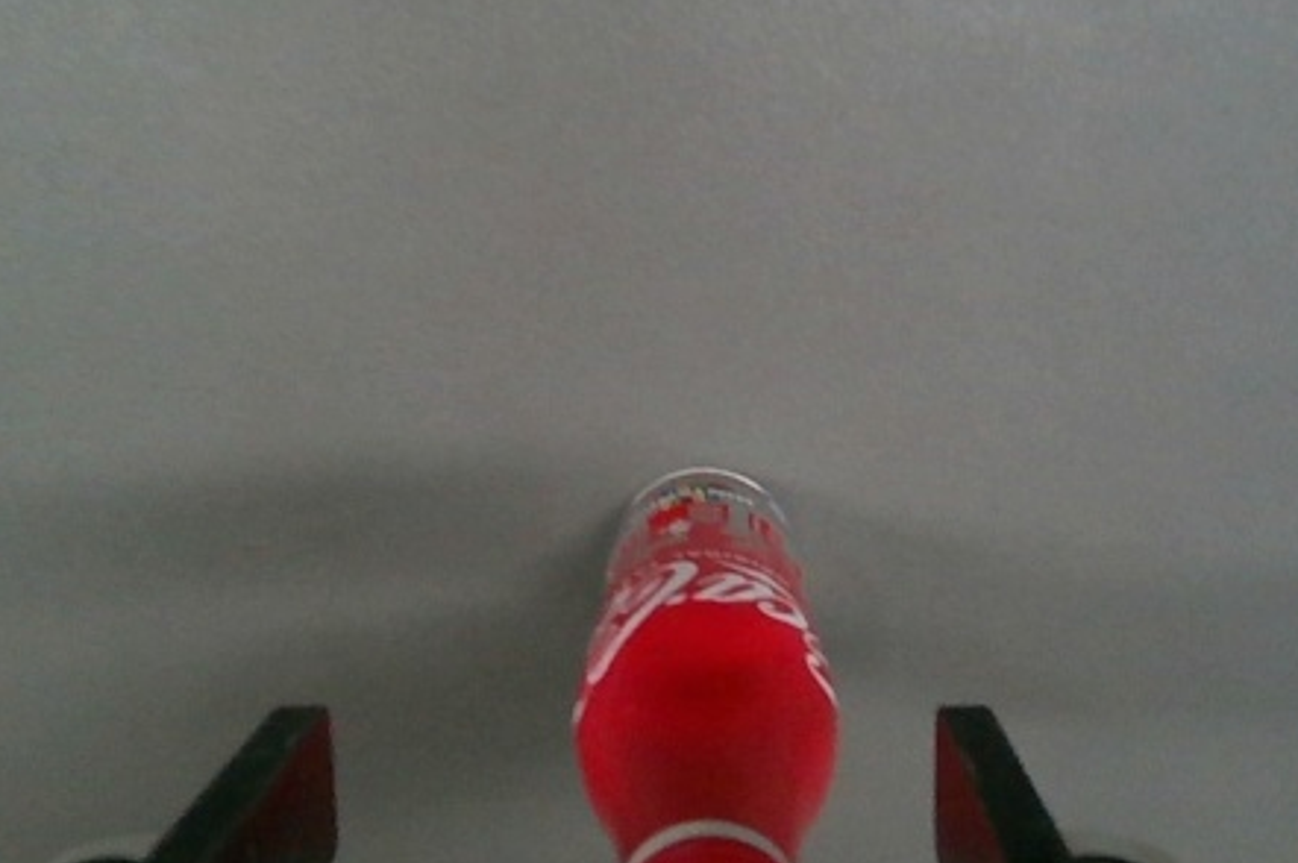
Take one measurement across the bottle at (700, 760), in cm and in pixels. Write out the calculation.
Actual size ≈ 4.4 cm
Edges: (579, 760), (832, 760)
Apparent size = 832 - 579 = 253 px
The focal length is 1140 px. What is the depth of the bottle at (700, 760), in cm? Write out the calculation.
Depth = focal length × actual size / apparent size = 1140 × 4.4 / 253 = 19.8 cm
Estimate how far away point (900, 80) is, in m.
0.310
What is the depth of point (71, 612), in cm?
33.0
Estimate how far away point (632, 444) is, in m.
0.324
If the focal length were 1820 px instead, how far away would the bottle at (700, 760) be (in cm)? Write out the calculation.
Depth = focal length × actual size / apparent size = 1820 × 4.4 / 253 = 31.7 cm
